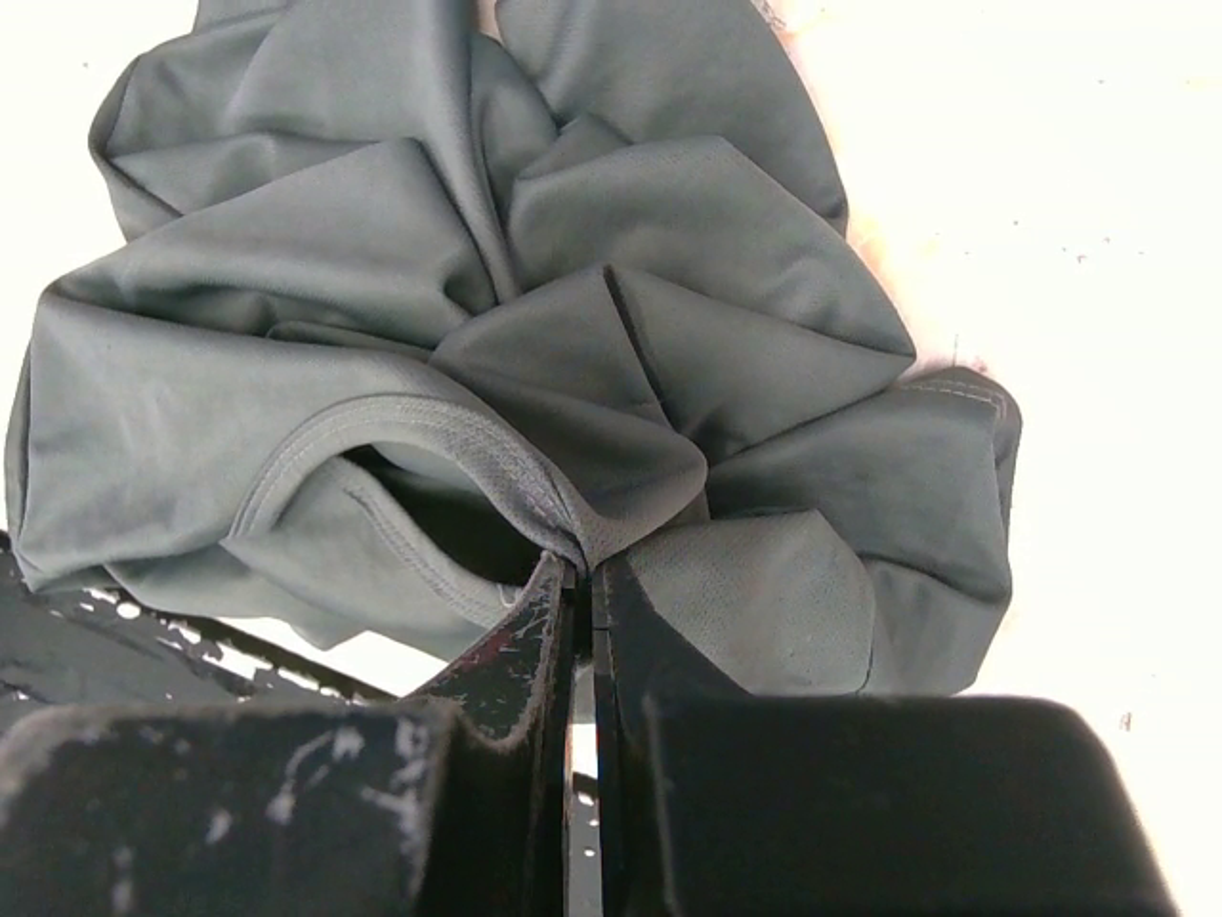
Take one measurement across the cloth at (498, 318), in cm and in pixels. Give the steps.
Physical size: about 25.8 cm
Edge pixels: (70, 274), (910, 361)
Apparent size = sqrt((910 - 70)^2 + (361 - 274)^2) = 844 px
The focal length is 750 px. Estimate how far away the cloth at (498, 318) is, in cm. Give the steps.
Depth = focal length * physical size / apparent size = 750 * 25.8 / 844 = 22.9 cm
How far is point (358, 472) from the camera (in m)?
0.20
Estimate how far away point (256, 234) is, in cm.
22.9
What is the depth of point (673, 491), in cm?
18.3
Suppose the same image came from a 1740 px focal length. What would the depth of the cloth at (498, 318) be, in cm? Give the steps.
Depth = focal length * physical size / apparent size = 1740 * 25.8 / 844 = 53.2 cm
